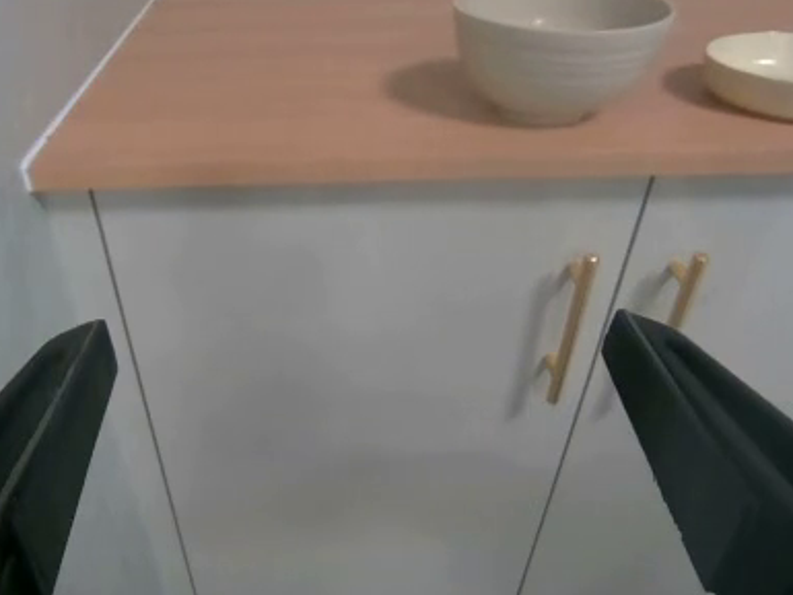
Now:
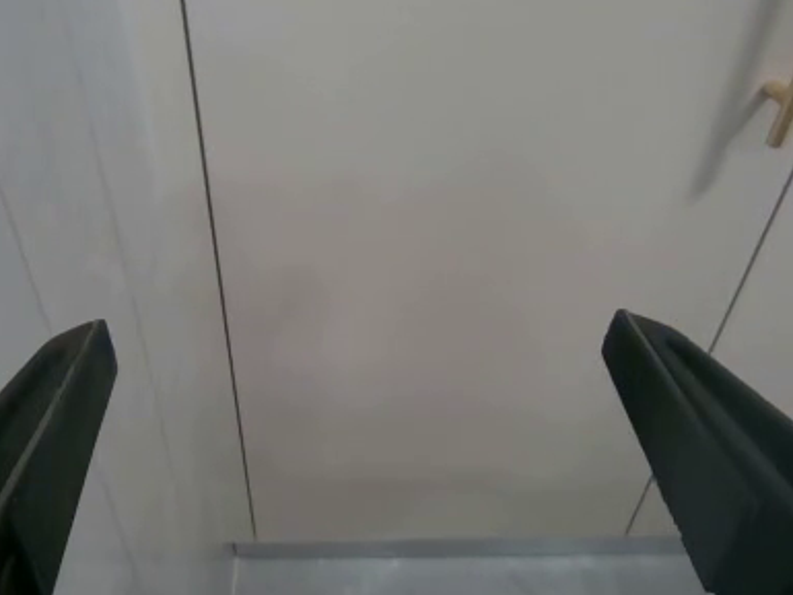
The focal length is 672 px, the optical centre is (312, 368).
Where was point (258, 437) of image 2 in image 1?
[200, 566]
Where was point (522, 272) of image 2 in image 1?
[386, 467]
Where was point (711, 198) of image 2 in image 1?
[519, 424]
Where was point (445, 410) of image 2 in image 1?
[345, 548]
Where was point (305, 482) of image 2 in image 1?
[242, 594]
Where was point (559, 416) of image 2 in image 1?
[436, 552]
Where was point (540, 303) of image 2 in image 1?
[404, 484]
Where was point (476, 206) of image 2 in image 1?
[343, 431]
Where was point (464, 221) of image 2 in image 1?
[335, 439]
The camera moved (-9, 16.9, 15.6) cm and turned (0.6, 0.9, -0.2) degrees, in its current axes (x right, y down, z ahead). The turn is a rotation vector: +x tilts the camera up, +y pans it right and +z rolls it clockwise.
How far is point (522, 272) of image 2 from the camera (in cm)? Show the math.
In image 1: (386, 467)
Lens distortion: small
Corrected for the turn = (386, 467) rotated by (-0.6, -0.9, 0.2) degrees = (375, 474)
Shift in y = 474 - 272 = 202 px
Pixels from centre = 474 - 368 = 106 px
Depth = (focal length × move down - pixels from centre × move ahead) / shift = (672 × 16.9 - 106 × 15.6) / 202 = (11356.8 - 1653.6) / 202 = 9703.2 / 202 = 48.0 cm
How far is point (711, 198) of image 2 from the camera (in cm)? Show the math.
In image 1: (519, 424)
Lens distortion: small
Corrected for the turn = (519, 424) rotated by (-0.6, -0.9, 0.2) degrees = (507, 432)
Shift in y = 432 - 198 = 234 px
Pixels from centre = 432 - 368 = 64 px
Depth = (focal length × move down - pixels from centre × move ahead) / shift = (672 × 16.9 - 64 × 15.6) / 234 = (11356.8 - 998.4) / 234 = 10358.4 / 234 = 44.3 cm
